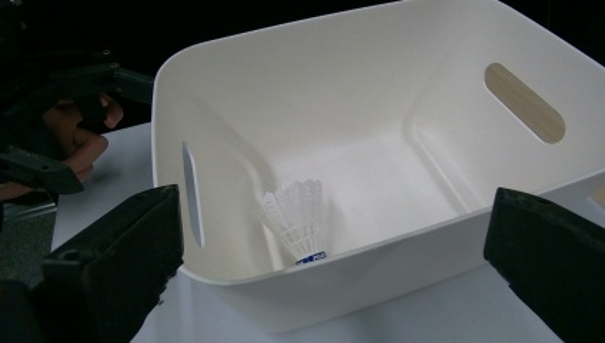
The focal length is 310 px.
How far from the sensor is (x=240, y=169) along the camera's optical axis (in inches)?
12.01

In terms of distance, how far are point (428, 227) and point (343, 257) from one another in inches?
1.51

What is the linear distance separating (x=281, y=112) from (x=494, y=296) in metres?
0.239

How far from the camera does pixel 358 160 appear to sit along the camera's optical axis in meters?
0.330

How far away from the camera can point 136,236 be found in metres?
0.067

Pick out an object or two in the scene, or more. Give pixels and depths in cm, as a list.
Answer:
- bin (343, 86): 29.5 cm
- white shuttlecock (297, 217): 27.4 cm

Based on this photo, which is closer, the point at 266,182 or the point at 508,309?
the point at 508,309

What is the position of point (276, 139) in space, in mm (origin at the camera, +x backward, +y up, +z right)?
(-313, 32, -26)

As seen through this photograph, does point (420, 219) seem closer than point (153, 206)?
No

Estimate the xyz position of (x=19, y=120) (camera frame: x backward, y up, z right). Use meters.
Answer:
(-0.214, 0.035, -0.196)

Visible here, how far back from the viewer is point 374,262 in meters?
0.136

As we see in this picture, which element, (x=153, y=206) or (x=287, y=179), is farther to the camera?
(x=287, y=179)

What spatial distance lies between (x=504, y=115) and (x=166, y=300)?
32.7 cm

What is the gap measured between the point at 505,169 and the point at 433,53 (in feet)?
0.409

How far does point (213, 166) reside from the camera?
0.262 meters

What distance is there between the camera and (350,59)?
0.276m

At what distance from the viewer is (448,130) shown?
12.59 inches

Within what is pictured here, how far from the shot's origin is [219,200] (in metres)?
0.256
